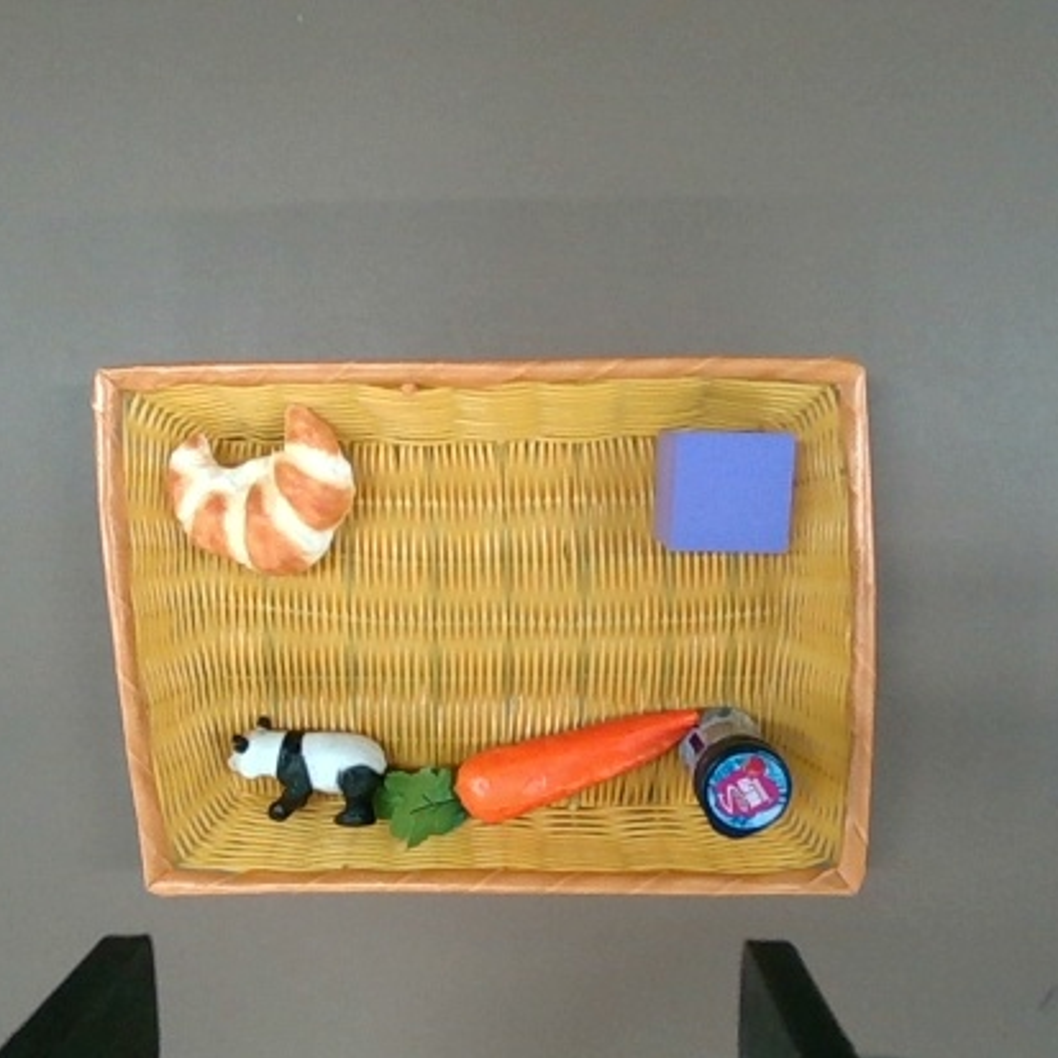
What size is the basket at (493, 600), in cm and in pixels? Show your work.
Real size ≈ 39.7 cm
Edges: (113, 626), (872, 626)
Size in pixels = 872 − 113 = 759 px
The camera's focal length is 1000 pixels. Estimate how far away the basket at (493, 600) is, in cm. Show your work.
Depth = focal length × real size / size in pixels = 1000 × 39.7 / 759 = 52.3 cm
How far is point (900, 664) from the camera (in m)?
0.58
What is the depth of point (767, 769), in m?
0.50
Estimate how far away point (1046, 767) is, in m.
0.59
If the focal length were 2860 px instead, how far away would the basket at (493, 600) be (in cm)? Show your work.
Depth = focal length × real size / size in pixels = 2860 × 39.7 / 759 = 149.6 cm
